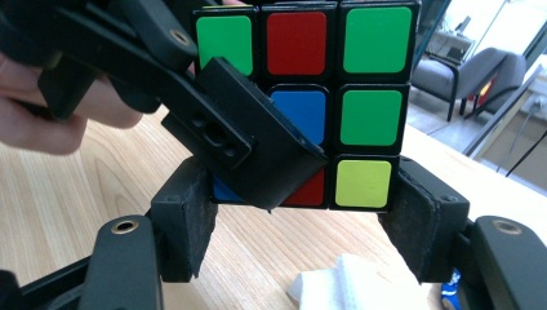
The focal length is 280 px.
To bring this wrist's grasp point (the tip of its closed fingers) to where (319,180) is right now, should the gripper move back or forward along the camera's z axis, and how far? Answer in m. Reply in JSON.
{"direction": "back", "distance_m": 0.018}

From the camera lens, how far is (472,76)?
2850 millimetres

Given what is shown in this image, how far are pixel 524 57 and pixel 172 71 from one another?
4.181 m

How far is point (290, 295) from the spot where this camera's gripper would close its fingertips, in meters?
0.105

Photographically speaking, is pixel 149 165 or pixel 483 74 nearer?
pixel 149 165

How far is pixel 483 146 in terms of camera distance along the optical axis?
54.76 inches

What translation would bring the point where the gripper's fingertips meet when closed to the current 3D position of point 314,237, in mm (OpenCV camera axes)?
(24, 59, 110)

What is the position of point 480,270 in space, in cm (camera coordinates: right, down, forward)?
(4.5, 2.5, 6.0)

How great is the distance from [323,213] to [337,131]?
0.186m

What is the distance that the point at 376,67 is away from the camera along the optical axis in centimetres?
6.8

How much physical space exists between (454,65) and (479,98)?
28.46 inches

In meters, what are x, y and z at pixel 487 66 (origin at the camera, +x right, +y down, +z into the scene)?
(2.208, -0.909, 2.864)

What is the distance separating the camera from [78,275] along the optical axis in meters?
0.062

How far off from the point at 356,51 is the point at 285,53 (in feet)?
0.068

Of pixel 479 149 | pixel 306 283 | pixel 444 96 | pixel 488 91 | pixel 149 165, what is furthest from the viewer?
pixel 488 91

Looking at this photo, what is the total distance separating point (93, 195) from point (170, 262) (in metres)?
0.168

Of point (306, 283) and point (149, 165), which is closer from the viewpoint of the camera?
point (306, 283)

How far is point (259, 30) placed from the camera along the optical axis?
8.0cm

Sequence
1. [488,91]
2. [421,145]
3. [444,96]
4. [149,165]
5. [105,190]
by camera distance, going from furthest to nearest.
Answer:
1. [488,91]
2. [444,96]
3. [421,145]
4. [149,165]
5. [105,190]

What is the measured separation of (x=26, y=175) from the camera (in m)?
0.202

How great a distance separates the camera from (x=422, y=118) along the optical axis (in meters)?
2.784

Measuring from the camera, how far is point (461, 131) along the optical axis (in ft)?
9.019

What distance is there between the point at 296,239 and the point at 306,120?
160 mm

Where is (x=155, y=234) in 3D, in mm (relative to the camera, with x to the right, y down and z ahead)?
(-28, 19, 67)

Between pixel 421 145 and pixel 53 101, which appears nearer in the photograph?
pixel 53 101

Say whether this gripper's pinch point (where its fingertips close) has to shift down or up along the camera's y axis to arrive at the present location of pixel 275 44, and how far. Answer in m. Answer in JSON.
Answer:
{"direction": "up", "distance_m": 0.039}

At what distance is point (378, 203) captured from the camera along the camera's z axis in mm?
81
